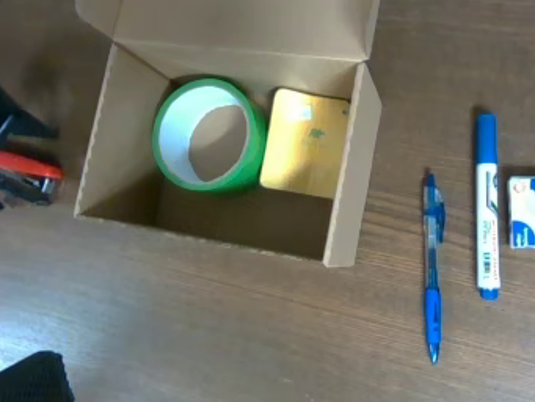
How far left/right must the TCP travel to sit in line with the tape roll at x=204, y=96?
It's 9.4 cm left.

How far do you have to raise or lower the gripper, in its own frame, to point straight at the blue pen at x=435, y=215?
Go 11.2 cm down.

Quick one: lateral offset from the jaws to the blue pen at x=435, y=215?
It's 9.3 cm right.

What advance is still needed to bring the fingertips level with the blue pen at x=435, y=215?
28.1 cm ahead.

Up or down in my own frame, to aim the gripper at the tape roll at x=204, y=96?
The gripper should go down.

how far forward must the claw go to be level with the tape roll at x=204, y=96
Roughly 34.7 cm.

